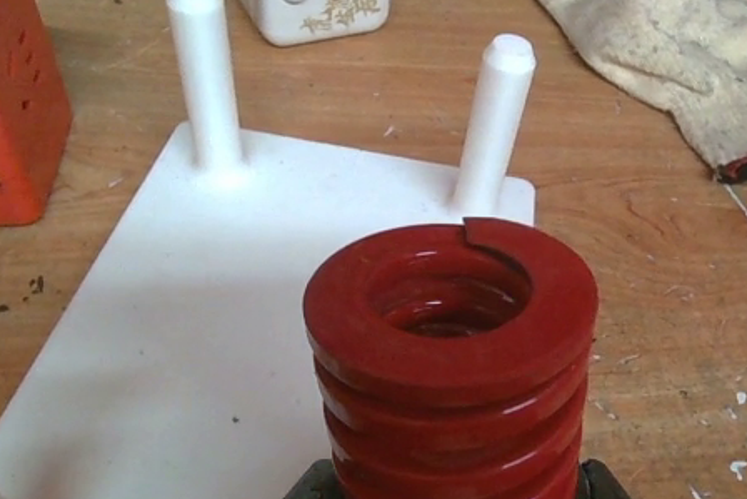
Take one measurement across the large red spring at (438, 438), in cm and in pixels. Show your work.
True size ≈ 2.9 cm
Opposite edges: (330, 438), (581, 438)
Size in the image = 581 − 330 = 251 px
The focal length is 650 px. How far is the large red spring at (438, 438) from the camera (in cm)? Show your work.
Distance = focal length × true size ÷ size in the image = 650 × 2.9 ÷ 251 = 7.5 cm
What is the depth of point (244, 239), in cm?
19.2
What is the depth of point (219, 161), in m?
0.200
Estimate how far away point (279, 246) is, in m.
0.191
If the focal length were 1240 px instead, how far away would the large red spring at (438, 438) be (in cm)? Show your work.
Distance = focal length × true size ÷ size in the image = 1240 × 2.9 ÷ 251 = 14.3 cm
